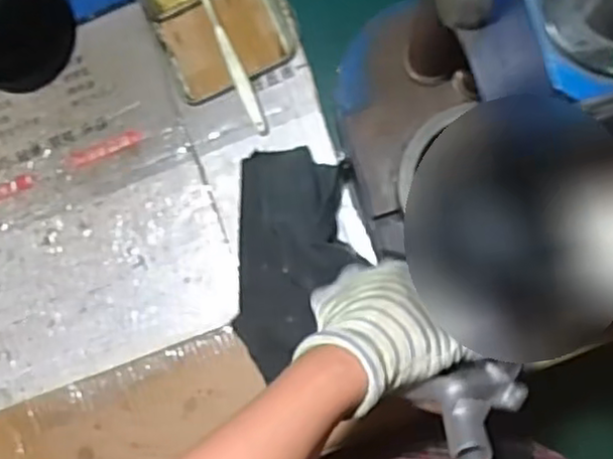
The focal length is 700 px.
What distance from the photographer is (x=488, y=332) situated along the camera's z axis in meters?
0.59

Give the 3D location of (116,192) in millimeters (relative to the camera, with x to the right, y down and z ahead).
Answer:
(-181, -32, 669)

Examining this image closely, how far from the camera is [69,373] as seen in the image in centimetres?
64.6

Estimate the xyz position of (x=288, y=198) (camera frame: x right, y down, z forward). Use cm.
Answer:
(-1.7, -2.5, 65.9)

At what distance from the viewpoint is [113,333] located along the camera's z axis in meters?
0.65

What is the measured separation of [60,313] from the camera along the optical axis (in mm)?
654

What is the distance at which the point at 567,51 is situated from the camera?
269 mm

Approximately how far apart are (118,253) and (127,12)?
227 mm

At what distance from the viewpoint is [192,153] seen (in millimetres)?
673

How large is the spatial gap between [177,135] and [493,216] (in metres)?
0.30

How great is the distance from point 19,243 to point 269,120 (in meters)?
0.27

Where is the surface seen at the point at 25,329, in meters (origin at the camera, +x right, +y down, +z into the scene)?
(-0.270, 0.098, 0.654)

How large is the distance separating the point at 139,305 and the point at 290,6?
1.034ft

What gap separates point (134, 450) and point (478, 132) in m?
0.41

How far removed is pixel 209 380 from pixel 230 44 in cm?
31.1

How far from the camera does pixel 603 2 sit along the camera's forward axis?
265 millimetres

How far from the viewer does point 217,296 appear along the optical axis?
2.122 ft

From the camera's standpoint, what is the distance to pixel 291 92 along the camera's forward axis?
67.8 centimetres
